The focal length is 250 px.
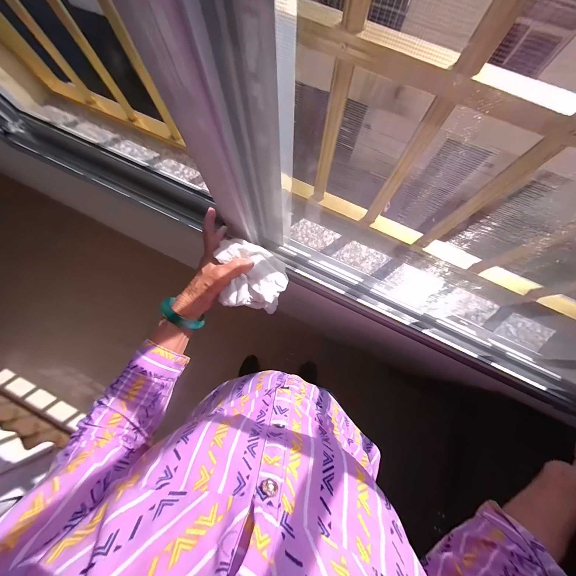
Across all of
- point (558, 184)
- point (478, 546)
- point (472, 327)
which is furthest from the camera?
point (472, 327)

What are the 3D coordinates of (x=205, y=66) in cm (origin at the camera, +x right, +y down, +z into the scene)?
(-5.2, -13.9, 15.8)

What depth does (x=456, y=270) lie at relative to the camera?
1.759ft

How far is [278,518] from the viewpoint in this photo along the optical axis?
6.93 inches

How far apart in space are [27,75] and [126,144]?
24.4 cm

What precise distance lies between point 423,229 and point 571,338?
1.136 feet

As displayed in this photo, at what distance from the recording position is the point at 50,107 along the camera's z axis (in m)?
0.624

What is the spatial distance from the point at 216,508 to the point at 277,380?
246mm

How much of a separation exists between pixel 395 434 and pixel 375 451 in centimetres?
30.3

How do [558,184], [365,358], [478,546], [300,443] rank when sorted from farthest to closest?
[365,358] → [558,184] → [478,546] → [300,443]

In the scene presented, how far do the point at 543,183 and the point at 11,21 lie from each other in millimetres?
1040

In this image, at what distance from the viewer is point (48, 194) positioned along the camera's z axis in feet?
3.951

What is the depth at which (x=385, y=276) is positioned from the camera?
54.6 centimetres

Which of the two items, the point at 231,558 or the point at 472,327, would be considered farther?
the point at 472,327

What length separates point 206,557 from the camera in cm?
15.6

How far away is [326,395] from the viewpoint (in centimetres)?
43.4

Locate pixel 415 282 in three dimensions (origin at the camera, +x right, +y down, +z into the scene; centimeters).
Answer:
(27.7, -1.2, 54.5)

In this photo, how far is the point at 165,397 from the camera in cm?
34.5

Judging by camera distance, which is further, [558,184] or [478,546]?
[558,184]

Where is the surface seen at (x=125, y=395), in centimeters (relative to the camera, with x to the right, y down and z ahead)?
(-19.8, 13.2, 30.5)

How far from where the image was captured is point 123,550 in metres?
0.156

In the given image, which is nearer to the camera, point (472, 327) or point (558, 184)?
point (558, 184)

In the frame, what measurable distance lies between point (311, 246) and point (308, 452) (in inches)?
15.91
